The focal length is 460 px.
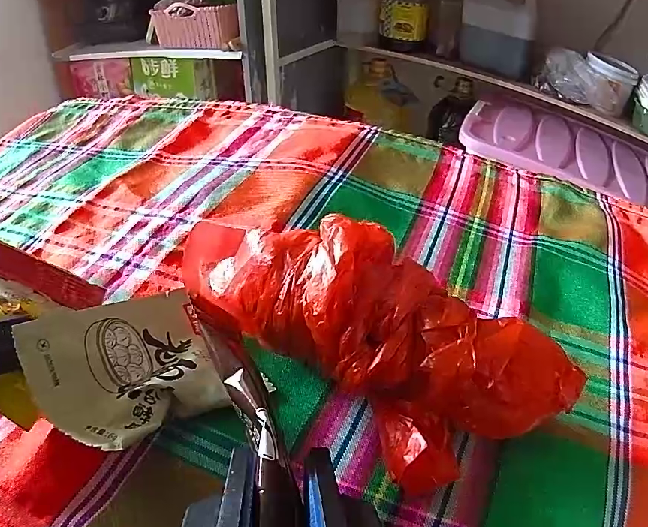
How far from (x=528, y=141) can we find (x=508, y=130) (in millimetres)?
49

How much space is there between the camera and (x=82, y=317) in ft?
0.449

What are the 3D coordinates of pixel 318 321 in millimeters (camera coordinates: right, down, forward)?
(-1, 16, 126)

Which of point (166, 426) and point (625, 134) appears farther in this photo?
point (625, 134)

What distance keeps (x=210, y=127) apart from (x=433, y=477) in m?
0.278

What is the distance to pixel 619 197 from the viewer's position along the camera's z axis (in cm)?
70.4

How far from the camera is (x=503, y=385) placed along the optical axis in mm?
118

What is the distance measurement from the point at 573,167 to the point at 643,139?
0.852 ft

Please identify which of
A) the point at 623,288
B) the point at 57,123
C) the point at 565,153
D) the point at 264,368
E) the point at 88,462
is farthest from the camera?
the point at 565,153

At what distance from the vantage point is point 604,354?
172 millimetres

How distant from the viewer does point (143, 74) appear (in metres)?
1.087

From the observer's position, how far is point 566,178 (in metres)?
0.737

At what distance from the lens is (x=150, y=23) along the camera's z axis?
0.937m

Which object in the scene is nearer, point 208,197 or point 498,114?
point 208,197

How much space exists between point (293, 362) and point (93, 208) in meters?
0.161

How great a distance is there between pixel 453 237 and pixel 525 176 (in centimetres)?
9.0

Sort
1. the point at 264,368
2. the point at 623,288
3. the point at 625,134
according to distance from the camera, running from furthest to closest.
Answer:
the point at 625,134 > the point at 623,288 > the point at 264,368

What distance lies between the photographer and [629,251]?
22.5cm

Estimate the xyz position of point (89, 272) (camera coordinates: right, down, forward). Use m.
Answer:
(-0.110, 0.001, 0.199)

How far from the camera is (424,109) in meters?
1.145

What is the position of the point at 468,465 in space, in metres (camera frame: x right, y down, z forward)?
(0.048, 0.063, 0.134)

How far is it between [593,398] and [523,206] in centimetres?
12.9

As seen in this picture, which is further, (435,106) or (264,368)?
(435,106)
